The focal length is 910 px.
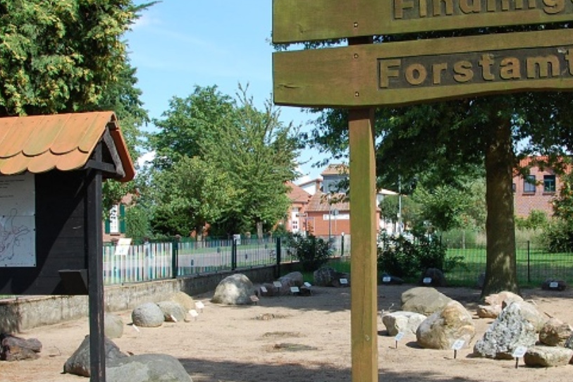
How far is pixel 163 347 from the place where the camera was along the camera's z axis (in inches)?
591

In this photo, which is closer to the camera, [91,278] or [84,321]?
[91,278]

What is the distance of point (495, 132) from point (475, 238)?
24.9m

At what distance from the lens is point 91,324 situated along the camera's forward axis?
609cm

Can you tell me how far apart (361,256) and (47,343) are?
11.0 meters

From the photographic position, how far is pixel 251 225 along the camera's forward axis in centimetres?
4049

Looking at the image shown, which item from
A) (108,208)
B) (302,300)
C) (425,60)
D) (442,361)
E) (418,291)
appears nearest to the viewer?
(425,60)

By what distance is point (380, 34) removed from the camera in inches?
218

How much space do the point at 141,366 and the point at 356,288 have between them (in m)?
4.15

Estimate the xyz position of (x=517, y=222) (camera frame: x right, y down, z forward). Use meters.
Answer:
(12.99, 1.76, 49.99)

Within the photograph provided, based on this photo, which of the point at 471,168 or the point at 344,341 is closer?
the point at 344,341

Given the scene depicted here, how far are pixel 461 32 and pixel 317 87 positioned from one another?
12226 mm

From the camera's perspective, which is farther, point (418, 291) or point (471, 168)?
point (471, 168)

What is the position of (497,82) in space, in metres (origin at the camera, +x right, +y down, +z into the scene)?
(1.24, -0.64, 5.24)

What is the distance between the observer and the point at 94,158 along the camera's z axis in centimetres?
620

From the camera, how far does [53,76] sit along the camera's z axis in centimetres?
810

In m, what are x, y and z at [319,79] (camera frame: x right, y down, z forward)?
(0.21, -0.69, 5.62)

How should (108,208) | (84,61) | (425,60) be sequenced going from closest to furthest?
1. (425,60)
2. (84,61)
3. (108,208)

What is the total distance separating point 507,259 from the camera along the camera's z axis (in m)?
21.3

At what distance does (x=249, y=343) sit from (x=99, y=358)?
363 inches

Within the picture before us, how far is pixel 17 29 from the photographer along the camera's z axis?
768 centimetres

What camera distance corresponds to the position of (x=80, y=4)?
26.8 feet

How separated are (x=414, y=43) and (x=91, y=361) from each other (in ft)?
9.73
